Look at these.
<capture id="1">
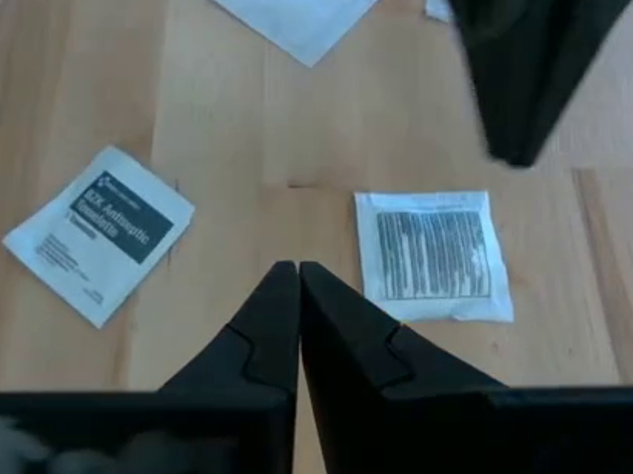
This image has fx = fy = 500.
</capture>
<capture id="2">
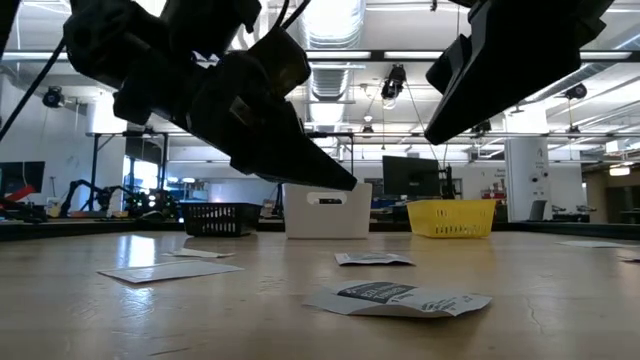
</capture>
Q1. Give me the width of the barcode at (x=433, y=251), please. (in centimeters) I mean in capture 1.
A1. Just about 4 centimeters.

